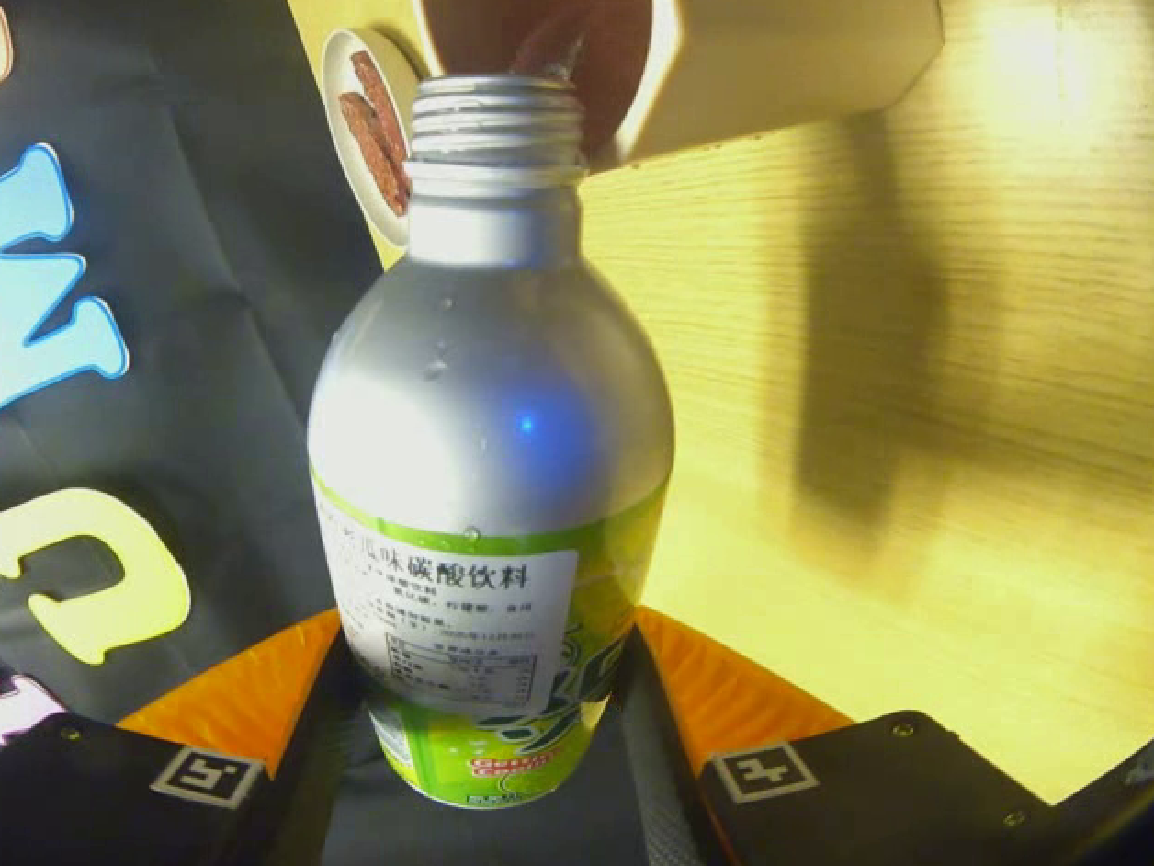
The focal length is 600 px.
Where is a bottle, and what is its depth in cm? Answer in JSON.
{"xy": [493, 434], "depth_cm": 7.7}
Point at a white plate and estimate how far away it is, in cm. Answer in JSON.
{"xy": [337, 76], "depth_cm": 47.9}
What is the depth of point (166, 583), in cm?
68.7
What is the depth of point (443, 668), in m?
0.094
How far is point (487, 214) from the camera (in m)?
0.081
